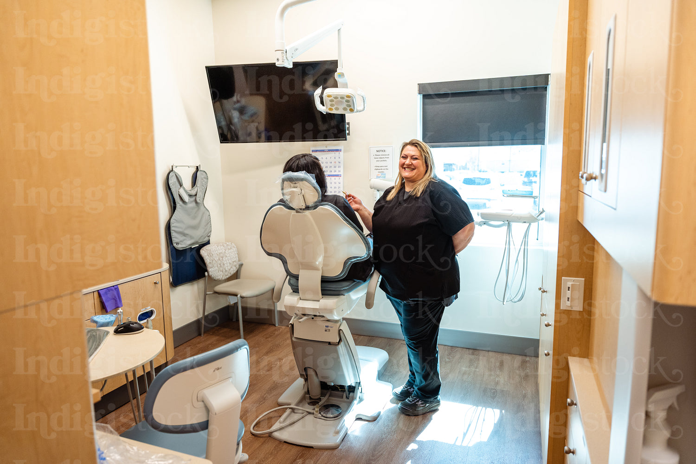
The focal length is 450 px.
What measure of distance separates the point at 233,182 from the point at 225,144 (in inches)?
14.3

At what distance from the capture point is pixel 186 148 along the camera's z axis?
3771 mm

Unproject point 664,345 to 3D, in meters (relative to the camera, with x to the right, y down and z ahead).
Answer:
(0.63, 0.23, 0.89)

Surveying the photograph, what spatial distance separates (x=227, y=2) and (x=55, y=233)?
13.0ft

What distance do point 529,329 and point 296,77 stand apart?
8.61 ft

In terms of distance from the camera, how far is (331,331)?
243 cm

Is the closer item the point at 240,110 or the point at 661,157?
the point at 661,157

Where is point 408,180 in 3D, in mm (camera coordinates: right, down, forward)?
(350, -299, 2584)

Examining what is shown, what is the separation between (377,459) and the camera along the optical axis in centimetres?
222

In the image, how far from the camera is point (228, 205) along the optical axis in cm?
422

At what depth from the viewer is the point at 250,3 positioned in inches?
153

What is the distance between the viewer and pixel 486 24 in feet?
10.5

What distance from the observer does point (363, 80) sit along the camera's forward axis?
3.61 meters

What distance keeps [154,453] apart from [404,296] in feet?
5.15

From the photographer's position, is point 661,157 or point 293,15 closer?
point 661,157

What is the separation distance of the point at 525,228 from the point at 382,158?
1229 mm

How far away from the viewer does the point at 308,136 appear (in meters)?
3.67

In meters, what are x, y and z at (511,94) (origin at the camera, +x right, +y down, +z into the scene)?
(1.17, -0.99, 3.21)

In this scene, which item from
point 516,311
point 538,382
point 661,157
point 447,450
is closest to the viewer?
point 661,157

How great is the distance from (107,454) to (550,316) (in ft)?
5.19

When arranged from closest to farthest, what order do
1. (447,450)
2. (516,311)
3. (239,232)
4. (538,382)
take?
(447,450)
(538,382)
(516,311)
(239,232)

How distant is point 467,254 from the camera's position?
349cm

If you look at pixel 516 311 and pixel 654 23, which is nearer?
pixel 654 23
